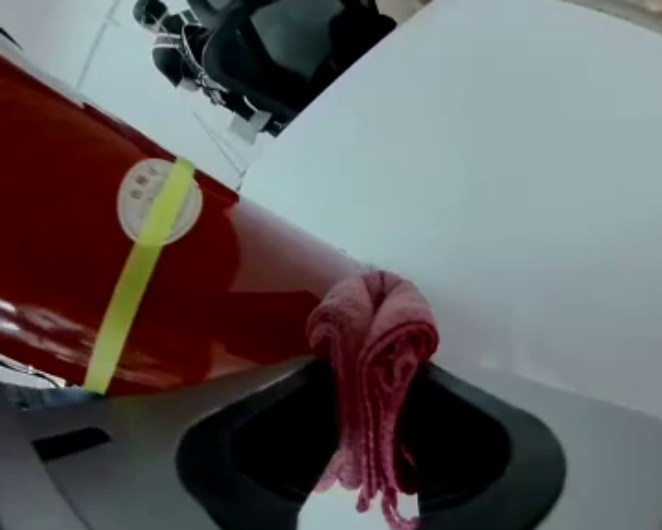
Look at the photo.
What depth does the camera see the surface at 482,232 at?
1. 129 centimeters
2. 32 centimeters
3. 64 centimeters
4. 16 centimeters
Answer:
4
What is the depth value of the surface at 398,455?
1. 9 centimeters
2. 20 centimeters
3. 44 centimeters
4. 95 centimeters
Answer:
1
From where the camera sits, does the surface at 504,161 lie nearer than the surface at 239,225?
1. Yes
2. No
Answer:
2
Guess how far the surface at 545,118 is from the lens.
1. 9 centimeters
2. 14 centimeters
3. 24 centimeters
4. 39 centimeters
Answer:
2
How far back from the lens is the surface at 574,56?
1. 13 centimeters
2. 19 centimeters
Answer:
1
